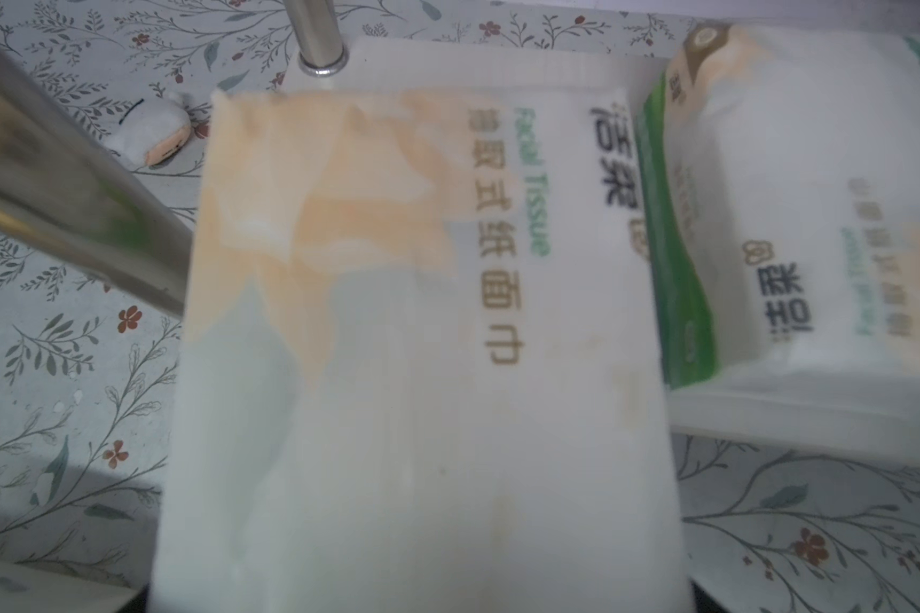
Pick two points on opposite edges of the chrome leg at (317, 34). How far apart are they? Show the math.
True size ≈ 2.5 cm
Opposite edges: (297, 40), (339, 29)
Size in the image = √((339 - 297)² + (40 - 29)²) = 43 px
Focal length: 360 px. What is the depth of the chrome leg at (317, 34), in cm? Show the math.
Depth = focal length × true size / size in the image = 360 × 2.5 / 43 = 20.9 cm
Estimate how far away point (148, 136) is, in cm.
26.3
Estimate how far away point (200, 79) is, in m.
0.310
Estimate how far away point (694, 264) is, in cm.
13.6
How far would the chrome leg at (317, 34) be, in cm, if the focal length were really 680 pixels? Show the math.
Depth = focal length × true size / size in the image = 680 × 2.5 / 43 = 39.5 cm
